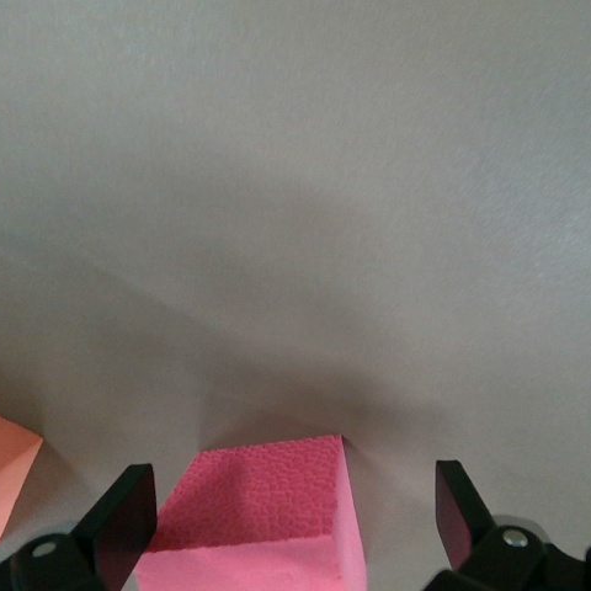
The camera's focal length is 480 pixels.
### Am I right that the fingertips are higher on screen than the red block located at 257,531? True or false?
True

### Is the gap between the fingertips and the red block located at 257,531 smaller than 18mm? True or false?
False

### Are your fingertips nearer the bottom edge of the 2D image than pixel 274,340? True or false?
True

